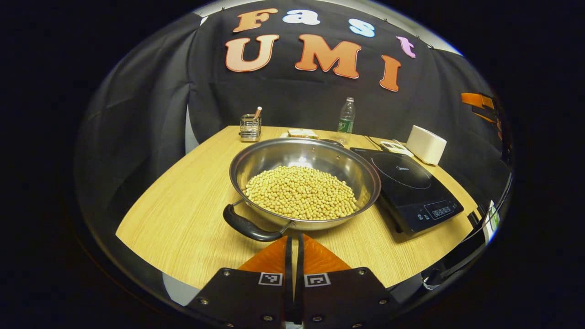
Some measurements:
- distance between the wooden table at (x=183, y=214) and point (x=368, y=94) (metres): 0.980
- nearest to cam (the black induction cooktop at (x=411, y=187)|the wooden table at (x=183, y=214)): wooden table
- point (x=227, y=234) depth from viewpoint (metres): 0.199
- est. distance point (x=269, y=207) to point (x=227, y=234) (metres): 0.092
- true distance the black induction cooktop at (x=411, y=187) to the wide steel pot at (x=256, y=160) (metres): 0.383
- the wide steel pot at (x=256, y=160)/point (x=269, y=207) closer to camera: point (x=269, y=207)
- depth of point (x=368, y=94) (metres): 0.659
